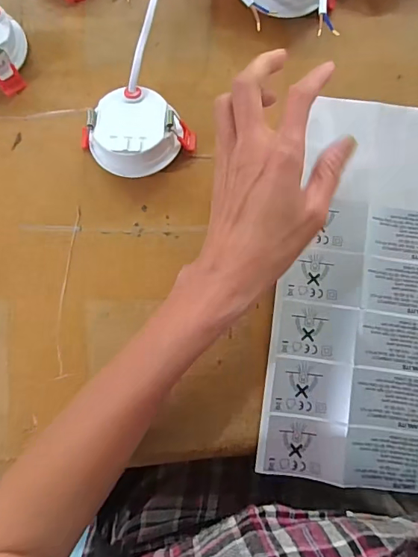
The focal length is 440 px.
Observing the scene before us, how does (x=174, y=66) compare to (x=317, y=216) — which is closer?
(x=317, y=216)

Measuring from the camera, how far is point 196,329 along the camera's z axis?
0.26 m

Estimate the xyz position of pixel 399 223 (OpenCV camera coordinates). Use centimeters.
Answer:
(15.2, -4.4, 34.1)

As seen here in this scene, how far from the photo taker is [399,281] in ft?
1.11

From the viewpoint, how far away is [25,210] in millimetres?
352

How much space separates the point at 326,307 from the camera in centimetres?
33.6

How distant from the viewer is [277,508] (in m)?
0.29

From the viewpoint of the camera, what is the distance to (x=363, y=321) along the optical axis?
33.1 cm

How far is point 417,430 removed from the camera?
328 mm

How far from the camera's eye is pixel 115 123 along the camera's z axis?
322 millimetres

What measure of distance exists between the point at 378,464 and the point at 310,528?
0.279 ft

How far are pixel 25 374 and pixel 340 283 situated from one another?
251 millimetres

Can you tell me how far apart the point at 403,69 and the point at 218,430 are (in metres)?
0.33

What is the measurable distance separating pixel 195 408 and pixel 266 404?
0.05 meters

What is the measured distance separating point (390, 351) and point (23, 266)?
0.959 feet

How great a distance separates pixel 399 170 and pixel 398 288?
9.5 cm

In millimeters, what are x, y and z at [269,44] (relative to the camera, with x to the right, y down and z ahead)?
(51, -194, 350)

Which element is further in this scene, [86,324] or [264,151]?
[86,324]

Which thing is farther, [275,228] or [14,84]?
[14,84]

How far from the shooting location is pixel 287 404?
0.33m

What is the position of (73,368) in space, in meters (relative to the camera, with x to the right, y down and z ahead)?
(-0.102, 0.067, 0.343)
